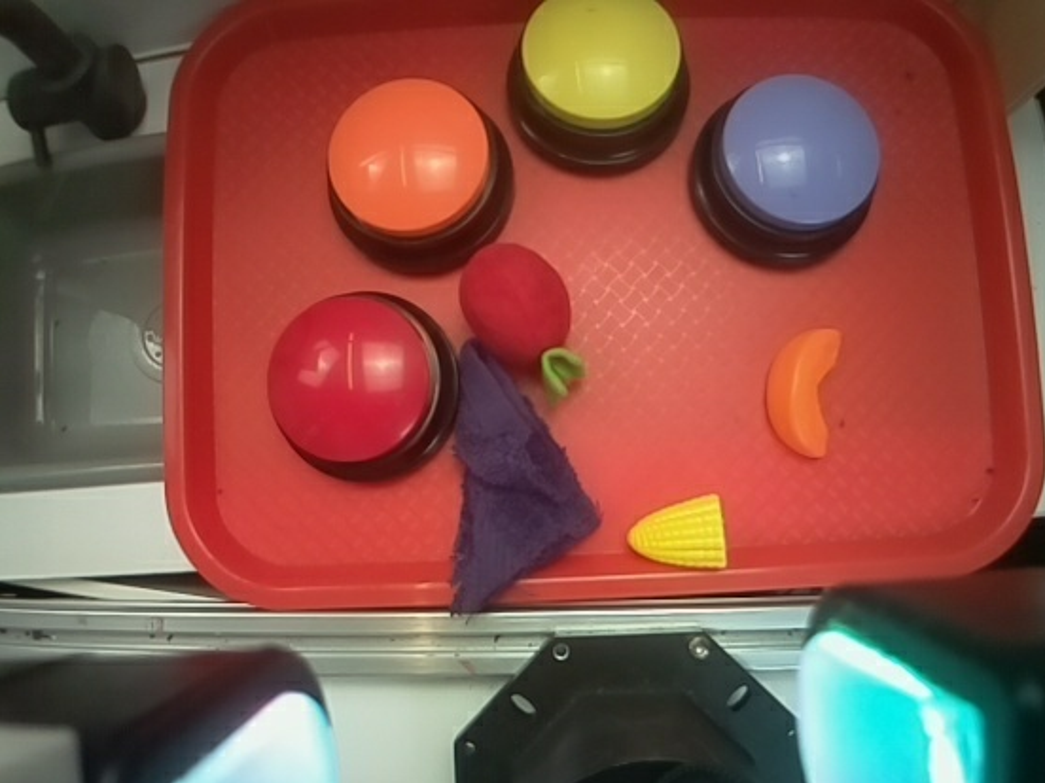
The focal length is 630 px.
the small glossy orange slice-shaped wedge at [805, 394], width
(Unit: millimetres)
The small glossy orange slice-shaped wedge at [805, 394]: about 25 mm.
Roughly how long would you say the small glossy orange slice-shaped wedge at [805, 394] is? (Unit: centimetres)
I make the small glossy orange slice-shaped wedge at [805, 394] about 5.5 cm.
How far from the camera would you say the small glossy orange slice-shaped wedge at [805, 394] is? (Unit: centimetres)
The depth is 28.3 cm.
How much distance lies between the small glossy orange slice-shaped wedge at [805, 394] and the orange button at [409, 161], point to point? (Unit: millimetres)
Just about 202 mm.
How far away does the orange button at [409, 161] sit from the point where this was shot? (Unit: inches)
Estimated at 10.4 in.
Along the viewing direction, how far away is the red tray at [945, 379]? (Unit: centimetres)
It's 30.0 cm away.
